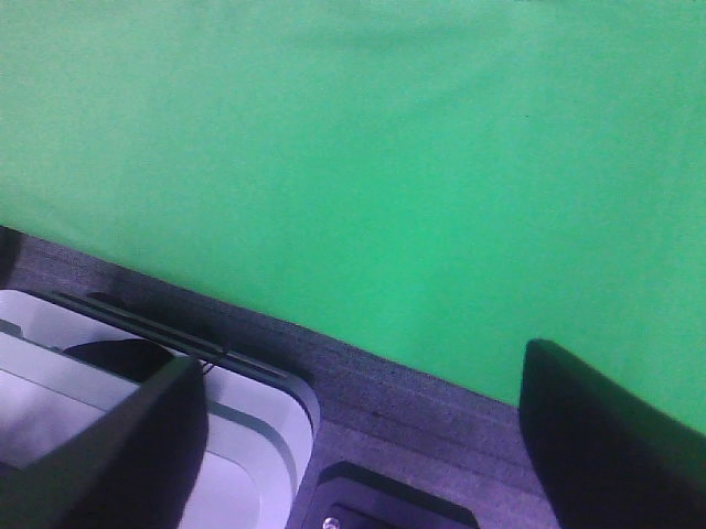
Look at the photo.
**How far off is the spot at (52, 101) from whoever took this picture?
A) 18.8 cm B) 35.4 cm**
B) 35.4 cm

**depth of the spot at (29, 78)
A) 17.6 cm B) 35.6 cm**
B) 35.6 cm

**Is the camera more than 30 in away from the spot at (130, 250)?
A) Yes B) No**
B) No

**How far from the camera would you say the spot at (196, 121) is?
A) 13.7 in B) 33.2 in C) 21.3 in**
A) 13.7 in

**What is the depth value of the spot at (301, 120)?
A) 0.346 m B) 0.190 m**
A) 0.346 m

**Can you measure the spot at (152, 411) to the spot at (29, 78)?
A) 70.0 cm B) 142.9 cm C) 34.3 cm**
C) 34.3 cm

